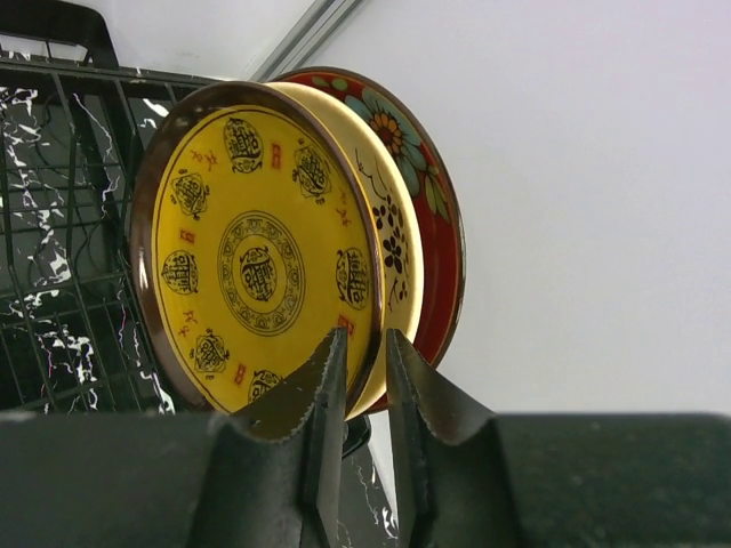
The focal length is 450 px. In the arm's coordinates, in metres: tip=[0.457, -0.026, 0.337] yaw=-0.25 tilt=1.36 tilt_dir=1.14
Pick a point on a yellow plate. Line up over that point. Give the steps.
Yellow plate: at (249, 265)
Going straight down, the gripper lands at: (252, 376)
Error right in the picture ≈ -0.017 m
Error up in the picture ≈ 0.044 m
Picture right, in the arm's axes = (cos(yaw), sin(yaw)) = (cos(-0.25), sin(-0.25)) = (0.969, -0.247)
Picture up, in the arm's axes = (-sin(yaw), cos(yaw)) = (0.247, 0.969)
Move = error right × picture right + error up × picture up = -0.017 × (0.969, -0.247) + 0.044 × (0.247, 0.969) = (-0.006, 0.047) m
Goal = tip + move = (0.457, -0.026) + (-0.006, 0.047) = (0.451, 0.021) m
Distance to move = √((-0.006)² + 0.047²) = 0.047 m
Lined up before moving (within 0.02 m)? 0.047 ≥ 0.02, so no
